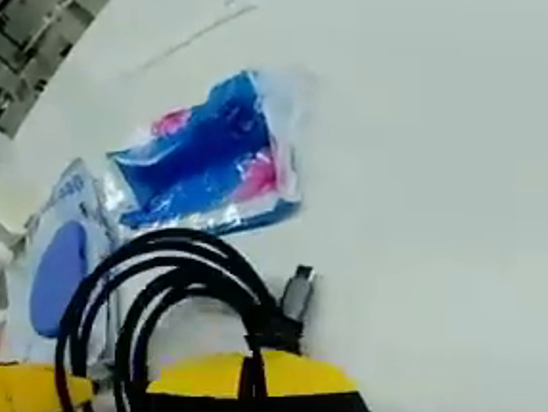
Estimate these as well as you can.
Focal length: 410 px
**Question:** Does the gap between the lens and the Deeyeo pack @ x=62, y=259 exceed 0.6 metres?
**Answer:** nope

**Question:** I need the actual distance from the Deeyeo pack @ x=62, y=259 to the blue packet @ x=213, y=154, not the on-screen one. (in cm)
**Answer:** 16.3 centimetres

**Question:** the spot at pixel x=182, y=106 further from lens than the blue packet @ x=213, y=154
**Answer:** yep

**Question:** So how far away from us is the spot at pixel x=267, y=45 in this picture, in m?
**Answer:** 0.301 metres

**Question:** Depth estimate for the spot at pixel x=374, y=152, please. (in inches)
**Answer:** 7.3 inches

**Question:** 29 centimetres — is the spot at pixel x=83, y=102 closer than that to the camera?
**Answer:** nope

